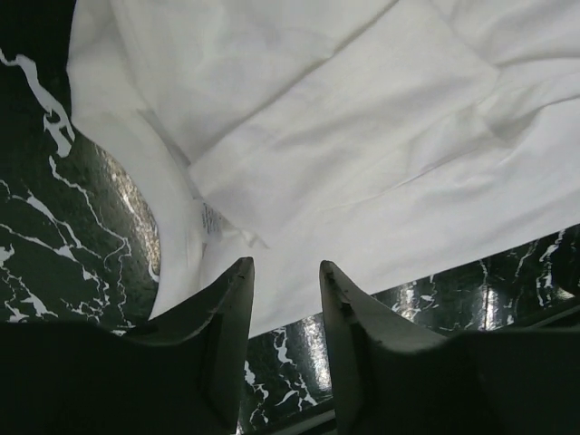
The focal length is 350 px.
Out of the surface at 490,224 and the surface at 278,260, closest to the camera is the surface at 278,260.
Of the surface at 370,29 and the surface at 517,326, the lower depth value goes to the surface at 370,29.
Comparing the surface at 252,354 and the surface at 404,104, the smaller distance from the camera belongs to the surface at 404,104.
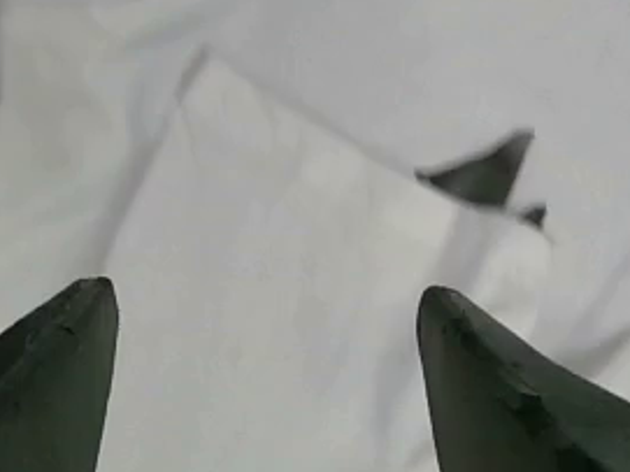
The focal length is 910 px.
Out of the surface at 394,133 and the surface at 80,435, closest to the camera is the surface at 80,435.
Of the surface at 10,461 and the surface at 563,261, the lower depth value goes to the surface at 10,461.
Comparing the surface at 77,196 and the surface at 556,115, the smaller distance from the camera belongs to the surface at 77,196.
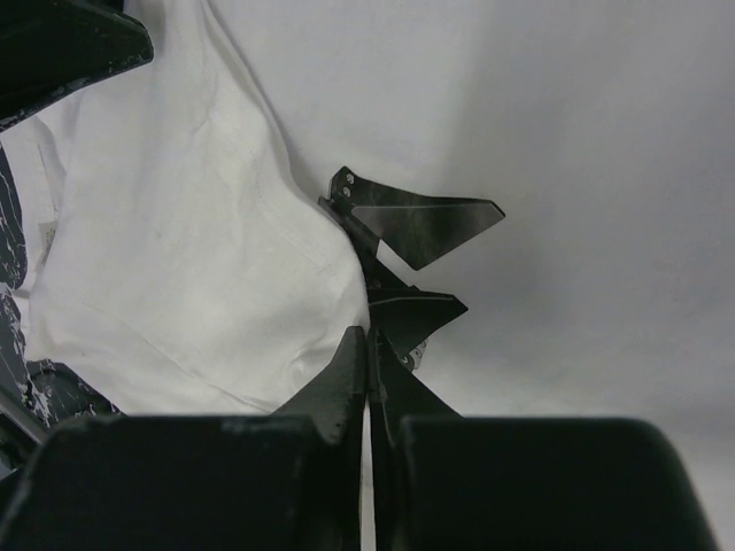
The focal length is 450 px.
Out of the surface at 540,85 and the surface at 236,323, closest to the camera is the surface at 540,85.
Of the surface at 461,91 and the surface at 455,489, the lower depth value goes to the surface at 455,489.
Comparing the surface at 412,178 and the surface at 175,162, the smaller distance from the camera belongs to the surface at 412,178.
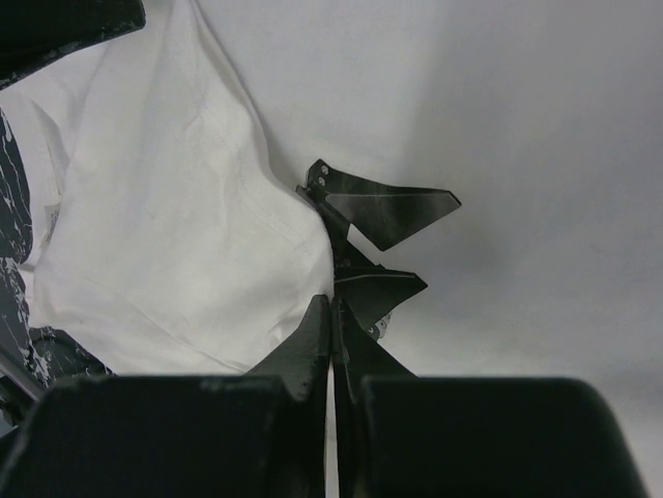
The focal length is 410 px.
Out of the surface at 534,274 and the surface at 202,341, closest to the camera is the surface at 534,274.
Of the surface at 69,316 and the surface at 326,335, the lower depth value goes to the surface at 326,335.
